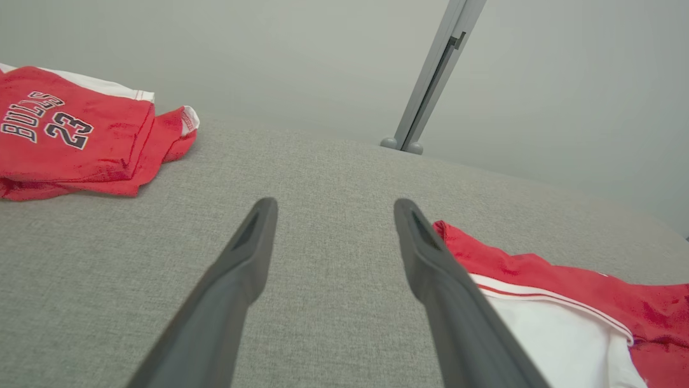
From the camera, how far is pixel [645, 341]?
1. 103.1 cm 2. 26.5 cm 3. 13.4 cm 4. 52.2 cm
2
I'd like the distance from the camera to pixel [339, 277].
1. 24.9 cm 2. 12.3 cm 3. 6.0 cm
1
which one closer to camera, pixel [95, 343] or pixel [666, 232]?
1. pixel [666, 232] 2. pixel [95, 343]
2
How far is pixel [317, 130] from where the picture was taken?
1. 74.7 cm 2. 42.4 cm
1
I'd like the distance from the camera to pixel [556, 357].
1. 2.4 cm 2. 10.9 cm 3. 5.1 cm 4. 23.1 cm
4
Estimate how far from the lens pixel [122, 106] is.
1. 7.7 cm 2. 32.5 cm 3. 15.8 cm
2
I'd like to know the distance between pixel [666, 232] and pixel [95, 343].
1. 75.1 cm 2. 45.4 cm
1
